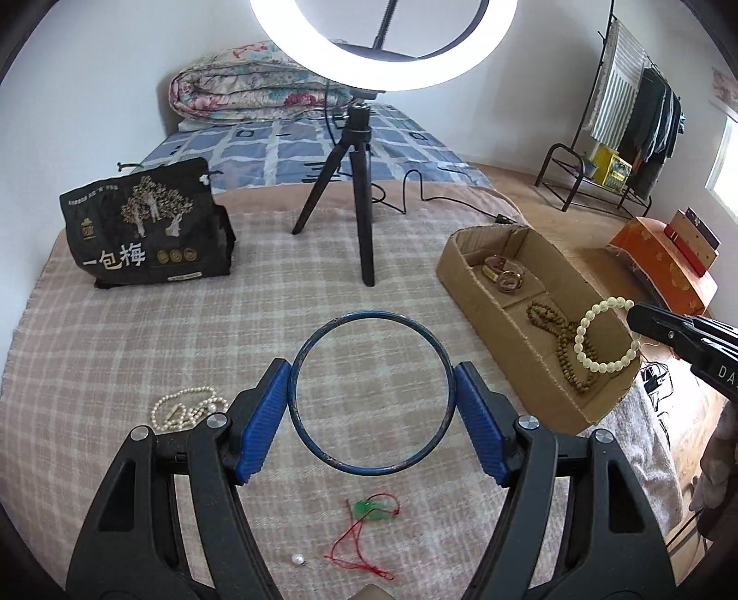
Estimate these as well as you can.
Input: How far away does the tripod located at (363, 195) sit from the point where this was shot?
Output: From where the picture was taken, the tripod located at (363, 195) is about 29.6 cm away.
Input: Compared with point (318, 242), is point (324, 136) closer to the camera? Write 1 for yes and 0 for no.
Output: 0
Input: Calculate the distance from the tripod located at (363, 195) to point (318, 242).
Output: Between the tripod located at (363, 195) and point (318, 242), the distance is 10.6 cm.
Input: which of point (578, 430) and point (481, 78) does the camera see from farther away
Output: Of point (578, 430) and point (481, 78), the more remote from the camera is point (481, 78).
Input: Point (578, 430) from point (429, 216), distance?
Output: Point (429, 216) lies at a distance from point (578, 430) of about 37.7 cm.
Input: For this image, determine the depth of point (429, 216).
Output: From where the picture was taken, point (429, 216) is about 45.2 cm away.
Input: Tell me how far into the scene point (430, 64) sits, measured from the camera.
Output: Along the camera's viewing axis, point (430, 64) is 20.7 cm out.
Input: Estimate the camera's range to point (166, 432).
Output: Point (166, 432) is at a depth of 17.8 cm.
